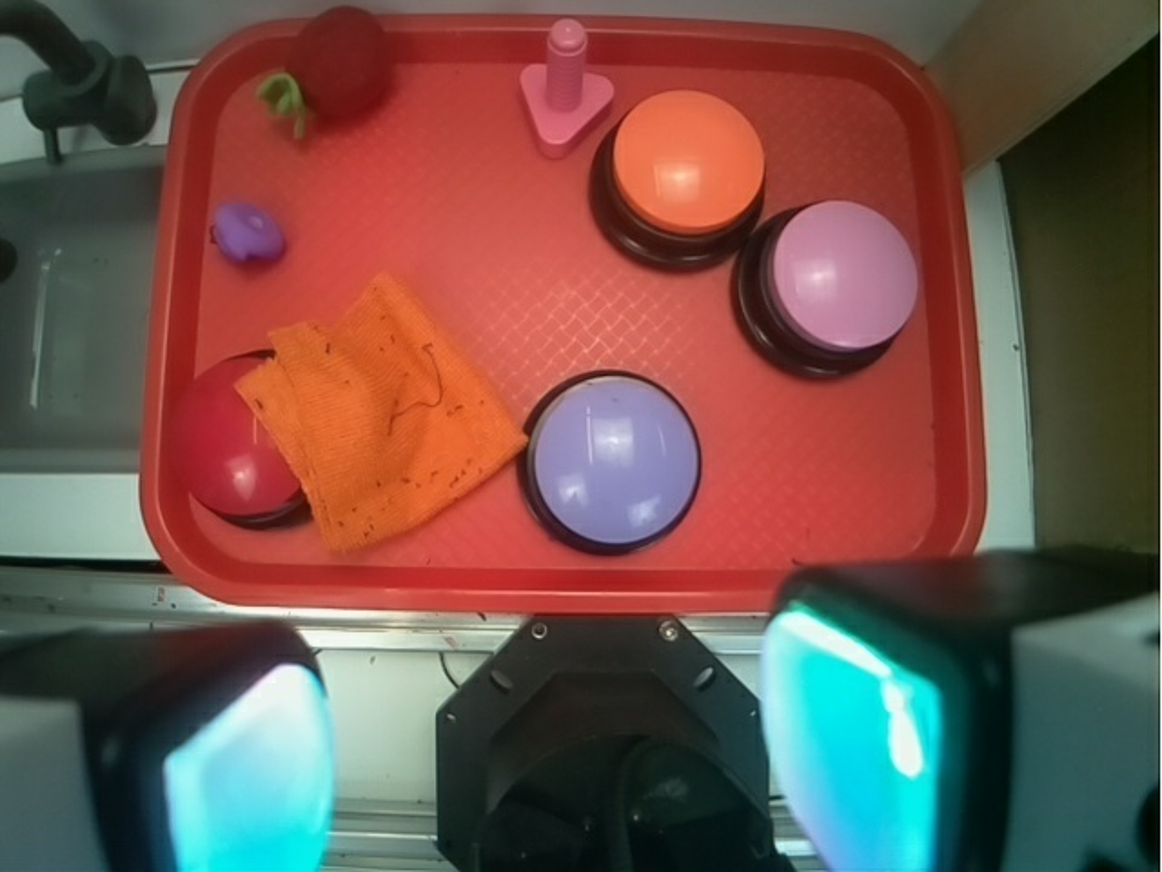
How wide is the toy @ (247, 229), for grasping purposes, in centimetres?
3.2 cm
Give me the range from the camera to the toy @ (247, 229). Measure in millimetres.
278 mm
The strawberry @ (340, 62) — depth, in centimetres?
27.6 cm
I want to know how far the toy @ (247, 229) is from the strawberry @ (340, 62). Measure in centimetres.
9.2 cm
